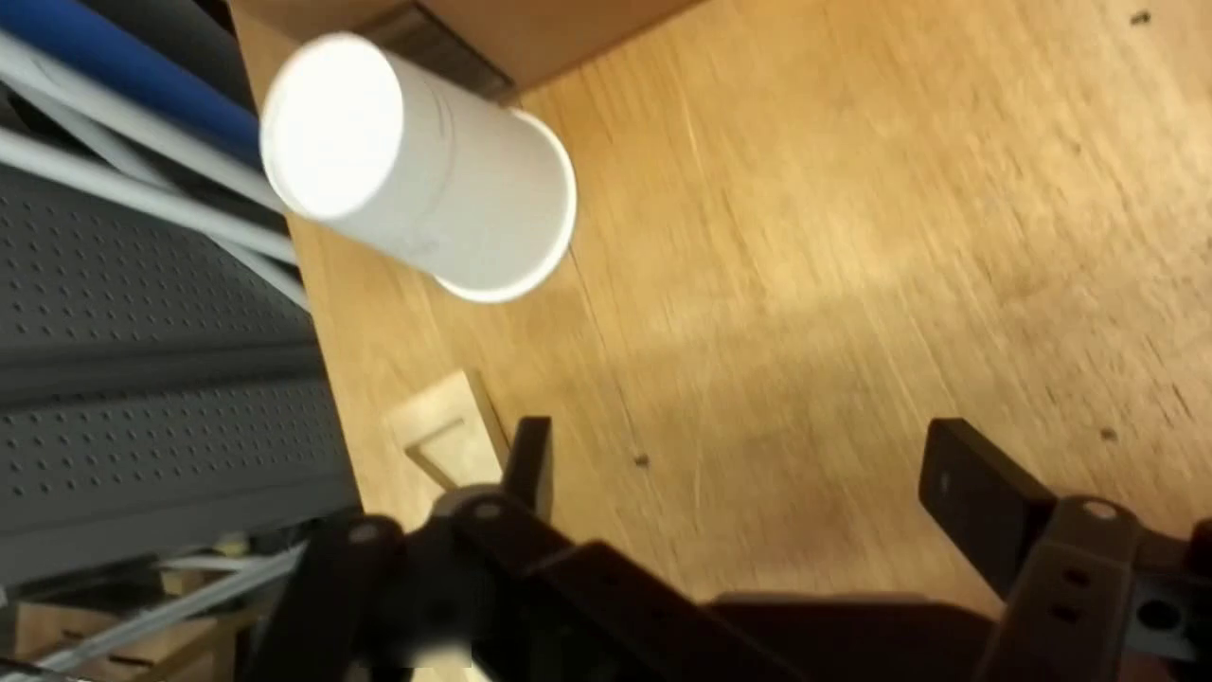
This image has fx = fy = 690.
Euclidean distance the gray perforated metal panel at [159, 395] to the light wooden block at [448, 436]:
78 cm
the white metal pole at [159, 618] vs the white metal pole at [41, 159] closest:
the white metal pole at [41, 159]
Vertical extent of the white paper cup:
11 cm
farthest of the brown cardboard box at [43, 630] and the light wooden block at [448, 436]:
the brown cardboard box
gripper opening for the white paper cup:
7 cm
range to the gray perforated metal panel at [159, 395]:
91 cm
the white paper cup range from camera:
23 cm
